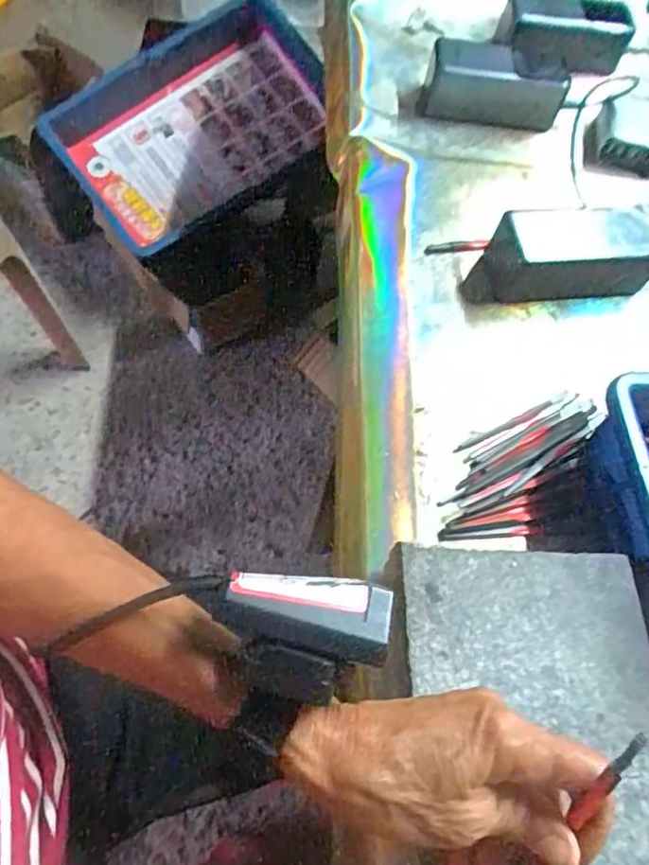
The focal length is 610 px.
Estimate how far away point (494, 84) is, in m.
0.56
